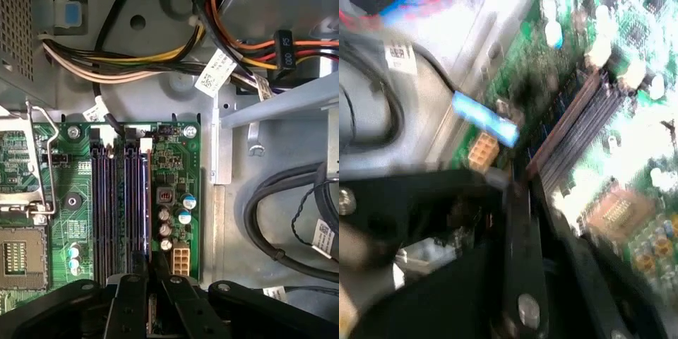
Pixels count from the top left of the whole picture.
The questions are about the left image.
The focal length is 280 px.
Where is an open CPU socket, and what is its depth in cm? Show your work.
Position in the image: (13, 258)
Edge pixels: (15, 228), (15, 289)
Span in pixels = 289 - 228 = 61 px
Physical span ≈ 4.0 cm
Depth = focal length × physical span / span in pixels = 280 × 4.0 / 61 = 18.4 cm
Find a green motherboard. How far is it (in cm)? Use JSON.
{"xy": [73, 205], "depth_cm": 17.7}
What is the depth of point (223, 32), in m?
0.135
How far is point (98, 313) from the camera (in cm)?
10.0
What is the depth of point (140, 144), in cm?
15.8
